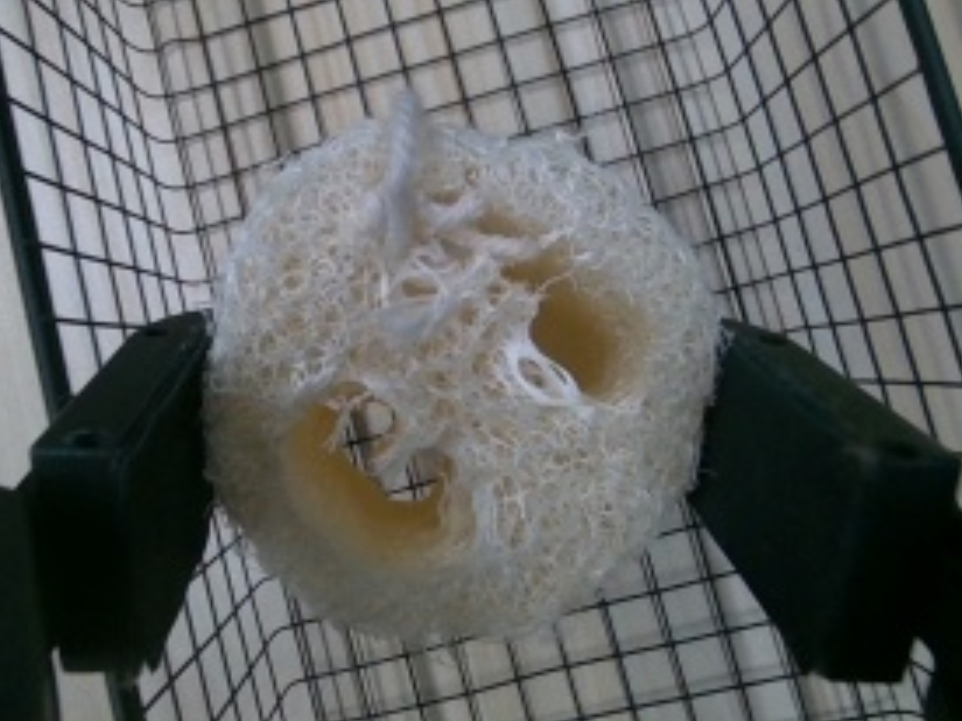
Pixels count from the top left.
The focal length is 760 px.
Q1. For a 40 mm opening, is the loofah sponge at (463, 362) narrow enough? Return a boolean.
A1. false

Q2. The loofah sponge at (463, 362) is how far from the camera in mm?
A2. 81 mm

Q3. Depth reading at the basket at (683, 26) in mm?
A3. 195 mm

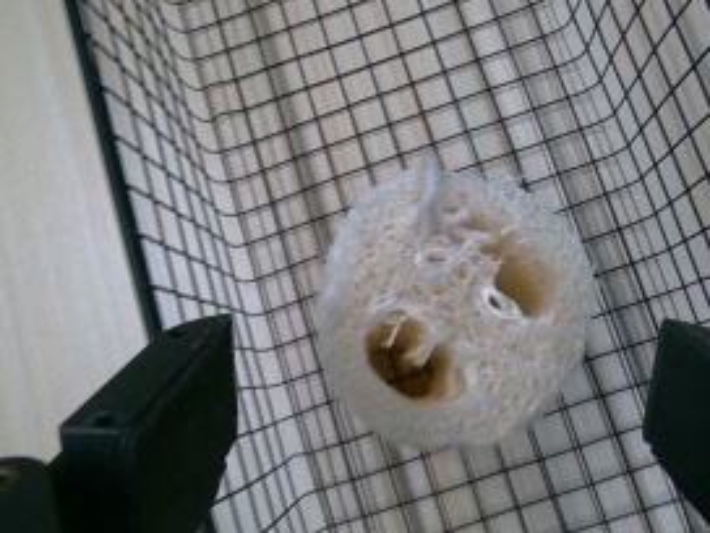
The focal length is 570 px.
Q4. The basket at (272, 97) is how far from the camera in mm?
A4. 219 mm

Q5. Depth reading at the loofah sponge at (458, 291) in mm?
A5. 123 mm

